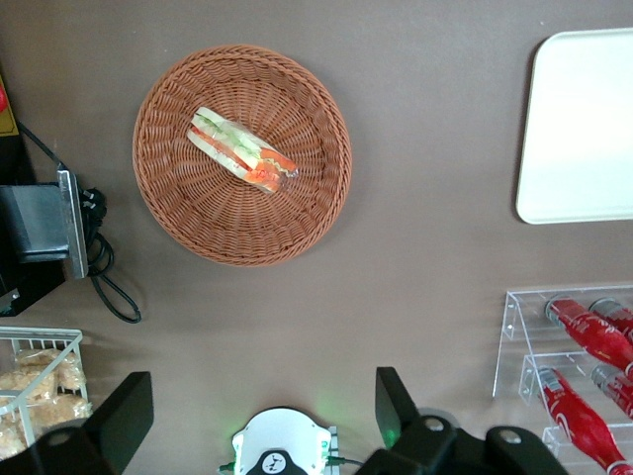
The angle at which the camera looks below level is 71°.
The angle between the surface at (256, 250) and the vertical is 38°.
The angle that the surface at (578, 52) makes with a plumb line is 89°.
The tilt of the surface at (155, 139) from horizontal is 57°.
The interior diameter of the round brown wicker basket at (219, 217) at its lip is 28 centimetres.
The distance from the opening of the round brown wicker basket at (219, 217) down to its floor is 5 centimetres.
